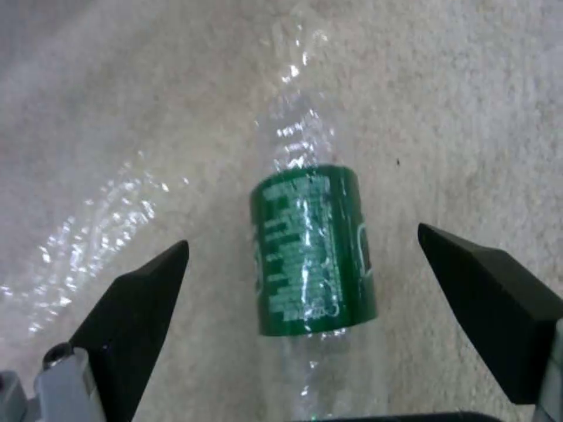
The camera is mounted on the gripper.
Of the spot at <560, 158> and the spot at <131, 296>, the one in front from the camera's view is the spot at <131, 296>.
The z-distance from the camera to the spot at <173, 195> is 20 centimetres.
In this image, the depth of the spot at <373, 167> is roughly 19 centimetres.
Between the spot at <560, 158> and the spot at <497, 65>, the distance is 6 centimetres.
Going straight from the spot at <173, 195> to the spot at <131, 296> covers 11 centimetres.
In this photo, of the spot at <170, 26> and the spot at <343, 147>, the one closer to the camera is the spot at <343, 147>.
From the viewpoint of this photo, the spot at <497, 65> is 21 centimetres away.
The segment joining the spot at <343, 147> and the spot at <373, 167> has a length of 2 centimetres.
